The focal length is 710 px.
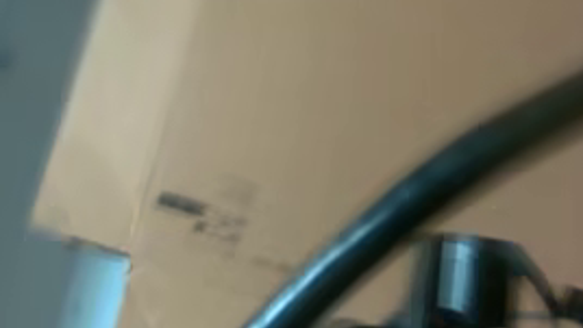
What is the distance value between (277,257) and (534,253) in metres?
0.353

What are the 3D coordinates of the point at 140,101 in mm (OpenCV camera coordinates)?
(-210, -87, 955)

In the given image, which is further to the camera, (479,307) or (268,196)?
(268,196)

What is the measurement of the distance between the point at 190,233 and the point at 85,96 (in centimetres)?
23.8

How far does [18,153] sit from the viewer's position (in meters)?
3.227

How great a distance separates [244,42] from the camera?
3.186 feet

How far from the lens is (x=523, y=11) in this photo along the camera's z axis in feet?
3.318

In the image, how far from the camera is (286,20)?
38.47 inches

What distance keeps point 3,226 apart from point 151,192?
2.561 m

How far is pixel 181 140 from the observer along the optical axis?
3.143 ft

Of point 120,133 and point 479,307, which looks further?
point 120,133

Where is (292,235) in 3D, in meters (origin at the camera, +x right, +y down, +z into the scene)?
(-0.002, 0.097, 0.974)

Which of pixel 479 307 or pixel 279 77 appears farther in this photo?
pixel 279 77

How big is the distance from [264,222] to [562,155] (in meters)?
0.420

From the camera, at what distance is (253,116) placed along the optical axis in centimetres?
97.1

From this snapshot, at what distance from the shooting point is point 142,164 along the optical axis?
0.950m

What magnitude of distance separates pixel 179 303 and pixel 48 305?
2540mm

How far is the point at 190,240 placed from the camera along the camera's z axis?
3.129 feet

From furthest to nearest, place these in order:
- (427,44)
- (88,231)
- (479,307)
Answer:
(427,44), (88,231), (479,307)

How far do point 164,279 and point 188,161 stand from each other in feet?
0.532

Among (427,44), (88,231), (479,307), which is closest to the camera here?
(479,307)

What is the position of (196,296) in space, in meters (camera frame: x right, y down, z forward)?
(-0.130, 0.179, 0.952)

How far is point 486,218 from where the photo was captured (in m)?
1.016
